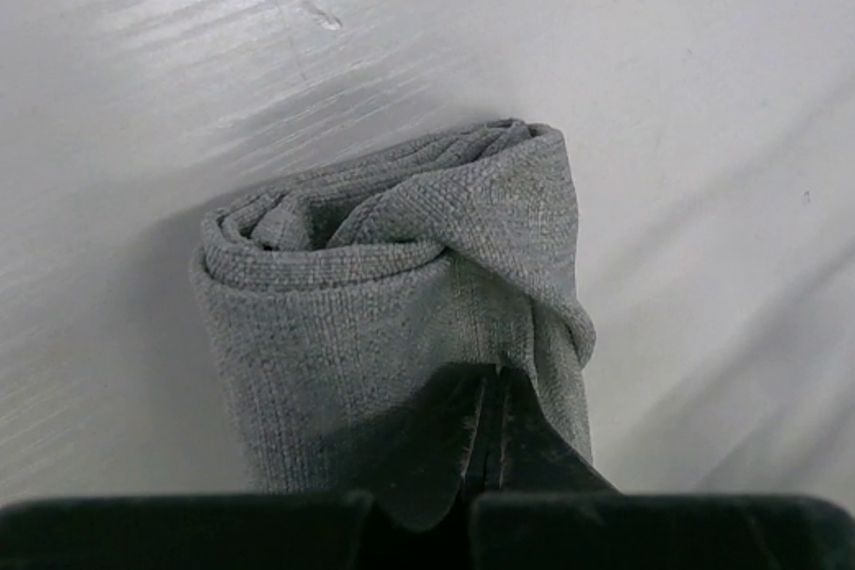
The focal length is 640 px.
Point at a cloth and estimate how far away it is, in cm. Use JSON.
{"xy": [405, 261], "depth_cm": 10.5}
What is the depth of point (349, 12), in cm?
12.0
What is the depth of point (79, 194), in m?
0.10
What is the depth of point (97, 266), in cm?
10.7
